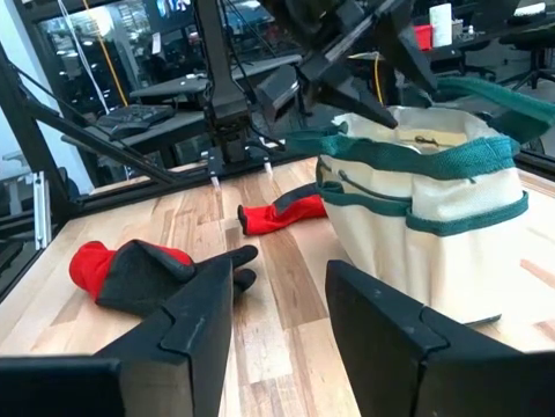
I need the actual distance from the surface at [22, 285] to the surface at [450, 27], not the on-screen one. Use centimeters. 247 centimeters.
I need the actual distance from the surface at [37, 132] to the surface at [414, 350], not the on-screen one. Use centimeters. 73 centimeters.
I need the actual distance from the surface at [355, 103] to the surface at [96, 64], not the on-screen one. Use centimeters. 302 centimeters.
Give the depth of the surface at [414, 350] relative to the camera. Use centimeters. 6 centimeters.
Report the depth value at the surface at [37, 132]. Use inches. 25 inches.
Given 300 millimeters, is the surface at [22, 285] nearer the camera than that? No.
